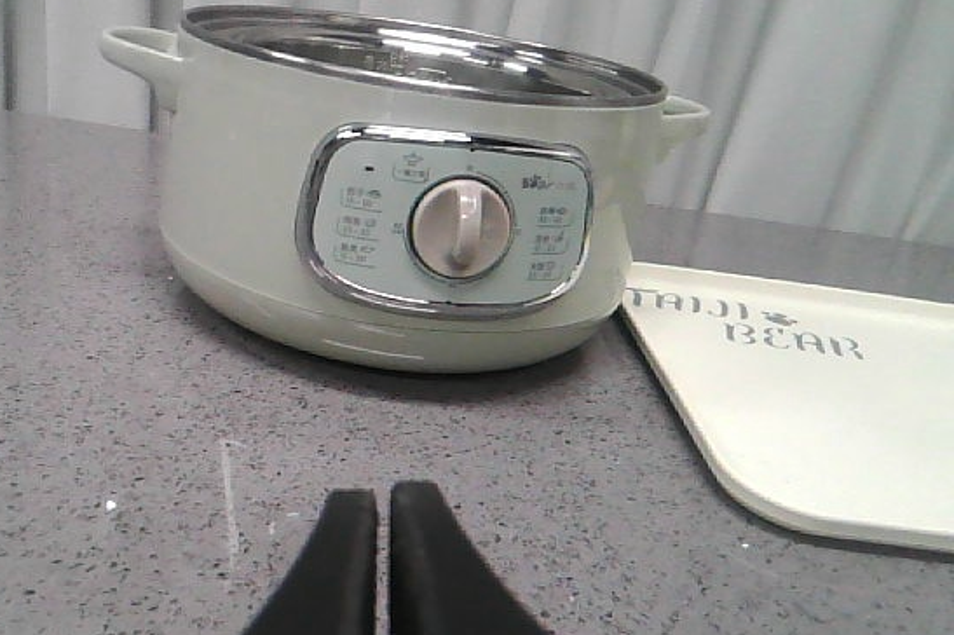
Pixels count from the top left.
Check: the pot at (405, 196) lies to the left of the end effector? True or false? False.
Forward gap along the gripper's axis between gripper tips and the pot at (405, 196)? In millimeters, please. About 226 millimetres.
